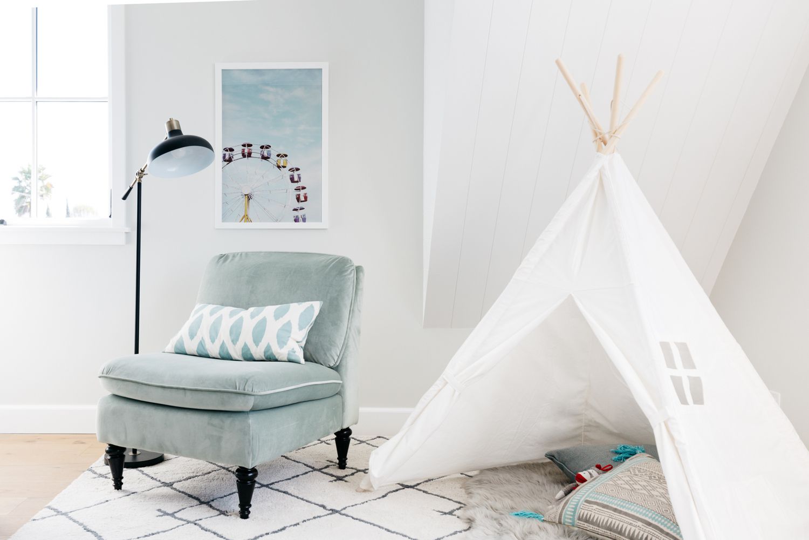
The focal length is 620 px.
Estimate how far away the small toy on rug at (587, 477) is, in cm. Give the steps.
Endpoints: (555, 497), (611, 464)
Real size ≈ 20.5 cm
Size in pixels = √((611 - 555)² + (497 - 464)²) = 65 px
Depth = focal length · real size / size in pixels = 620 · 20.5 / 65 = 195.5 cm
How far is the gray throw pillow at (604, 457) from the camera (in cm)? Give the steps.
Endpoints: (555, 465), (655, 447)
Real size ≈ 34.1 cm
Size in pixels = √((655 - 555)² + (465 - 447)²) = 102 px
Depth = focal length · real size / size in pixels = 620 · 34.1 / 102 = 207.3 cm
